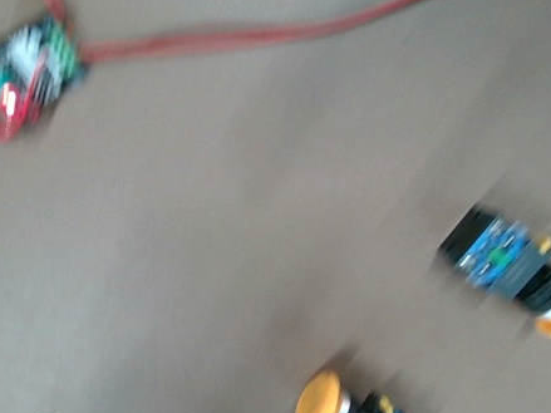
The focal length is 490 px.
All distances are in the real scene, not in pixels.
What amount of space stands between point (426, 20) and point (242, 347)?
0.208 m

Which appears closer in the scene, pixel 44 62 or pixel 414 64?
pixel 44 62

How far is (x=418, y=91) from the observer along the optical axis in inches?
10.60

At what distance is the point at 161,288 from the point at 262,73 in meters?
0.135

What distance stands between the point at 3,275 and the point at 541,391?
342 millimetres

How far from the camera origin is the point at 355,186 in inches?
10.95

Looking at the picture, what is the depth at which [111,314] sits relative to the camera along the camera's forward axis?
0.937 ft

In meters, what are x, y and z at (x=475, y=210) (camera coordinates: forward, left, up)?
(0.283, -0.112, -0.003)

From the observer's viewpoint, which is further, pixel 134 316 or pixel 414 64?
pixel 134 316

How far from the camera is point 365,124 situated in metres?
0.271

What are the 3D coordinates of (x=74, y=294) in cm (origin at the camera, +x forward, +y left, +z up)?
(28.2, 12.1, -5.3)

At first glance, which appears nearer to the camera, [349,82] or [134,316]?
[349,82]

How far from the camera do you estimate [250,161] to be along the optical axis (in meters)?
0.272

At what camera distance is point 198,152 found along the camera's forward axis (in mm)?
269

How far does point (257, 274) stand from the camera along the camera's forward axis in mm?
285

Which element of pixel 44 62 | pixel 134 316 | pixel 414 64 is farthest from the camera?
pixel 134 316

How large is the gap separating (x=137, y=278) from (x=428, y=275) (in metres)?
0.172

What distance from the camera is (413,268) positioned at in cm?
29.0

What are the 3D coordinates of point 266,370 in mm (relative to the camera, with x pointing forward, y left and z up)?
(299, 6, -103)

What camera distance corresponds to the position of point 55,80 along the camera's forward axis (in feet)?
0.810

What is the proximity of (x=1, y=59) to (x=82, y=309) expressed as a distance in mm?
145

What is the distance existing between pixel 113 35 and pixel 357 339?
22.2 cm

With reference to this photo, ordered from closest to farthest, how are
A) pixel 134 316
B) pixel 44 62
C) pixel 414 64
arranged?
pixel 44 62, pixel 414 64, pixel 134 316
